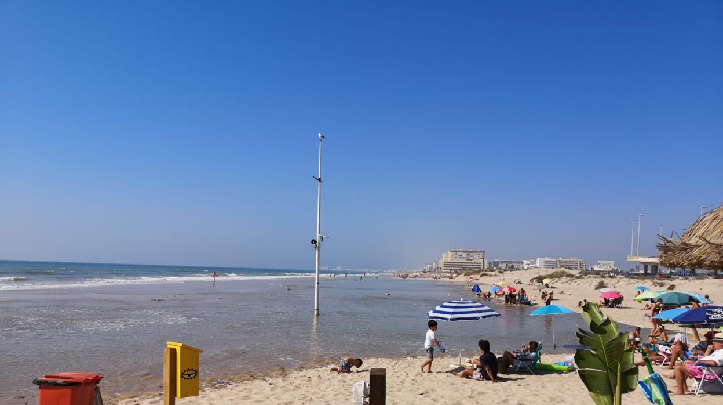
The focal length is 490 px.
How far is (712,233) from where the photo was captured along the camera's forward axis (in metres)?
6.13

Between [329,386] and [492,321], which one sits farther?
[492,321]

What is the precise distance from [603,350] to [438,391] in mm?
5631

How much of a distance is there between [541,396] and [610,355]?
17.6ft

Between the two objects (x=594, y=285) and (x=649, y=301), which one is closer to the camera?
(x=649, y=301)

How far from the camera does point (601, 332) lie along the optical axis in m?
4.16

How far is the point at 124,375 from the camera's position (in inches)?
416

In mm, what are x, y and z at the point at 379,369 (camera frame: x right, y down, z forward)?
(173, 1629, 4801)

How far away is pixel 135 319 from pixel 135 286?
29.4 meters

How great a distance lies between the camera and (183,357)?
5.64 m

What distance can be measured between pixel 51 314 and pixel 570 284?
48642mm

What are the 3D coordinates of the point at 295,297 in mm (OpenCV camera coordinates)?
(-4733, 6818, 35344)

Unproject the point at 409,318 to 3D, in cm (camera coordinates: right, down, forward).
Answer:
(221, 537, 2269)

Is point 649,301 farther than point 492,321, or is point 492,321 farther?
point 649,301

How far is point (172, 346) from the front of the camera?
18.4 feet

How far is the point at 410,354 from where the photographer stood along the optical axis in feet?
45.5

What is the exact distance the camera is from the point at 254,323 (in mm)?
19578

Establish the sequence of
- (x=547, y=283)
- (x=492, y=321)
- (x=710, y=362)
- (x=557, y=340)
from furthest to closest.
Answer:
(x=547, y=283) > (x=492, y=321) > (x=557, y=340) > (x=710, y=362)

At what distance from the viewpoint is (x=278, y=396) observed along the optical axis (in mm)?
8930

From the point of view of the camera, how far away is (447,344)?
15.5m

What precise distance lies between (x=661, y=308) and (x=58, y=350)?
2588cm

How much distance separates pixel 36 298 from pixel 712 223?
3369cm

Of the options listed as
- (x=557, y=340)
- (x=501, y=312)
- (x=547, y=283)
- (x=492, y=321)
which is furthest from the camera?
(x=547, y=283)
